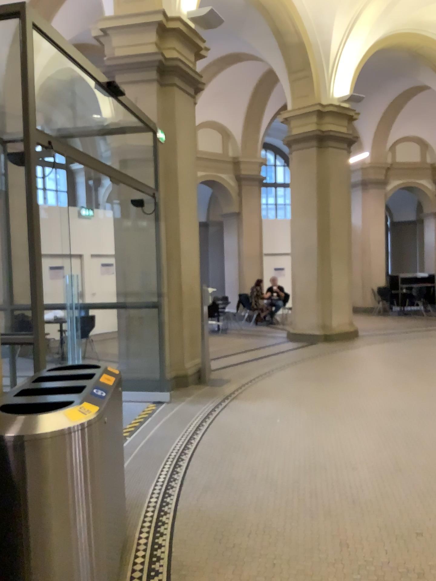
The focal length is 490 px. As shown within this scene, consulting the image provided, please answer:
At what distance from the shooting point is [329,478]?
3.54 metres

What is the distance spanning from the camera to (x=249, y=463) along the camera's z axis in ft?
12.7

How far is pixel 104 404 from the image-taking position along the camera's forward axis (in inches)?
96.1

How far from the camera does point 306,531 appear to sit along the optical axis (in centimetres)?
286

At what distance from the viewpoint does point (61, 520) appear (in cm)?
185

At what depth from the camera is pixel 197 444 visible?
4.28m

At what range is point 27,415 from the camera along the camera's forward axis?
1919 mm

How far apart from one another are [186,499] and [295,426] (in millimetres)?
1677

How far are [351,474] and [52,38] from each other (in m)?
3.80

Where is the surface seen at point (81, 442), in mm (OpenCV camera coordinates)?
(-537, 602, 1921)

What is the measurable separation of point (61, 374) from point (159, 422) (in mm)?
2479

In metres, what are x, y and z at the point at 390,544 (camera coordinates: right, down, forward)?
(0.95, 1.42, 2.72)

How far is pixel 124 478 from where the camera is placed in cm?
361

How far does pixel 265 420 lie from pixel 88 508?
3113mm

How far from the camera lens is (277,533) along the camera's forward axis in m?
2.84

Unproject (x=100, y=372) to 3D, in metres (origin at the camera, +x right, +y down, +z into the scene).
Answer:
(-0.65, 0.46, 2.69)
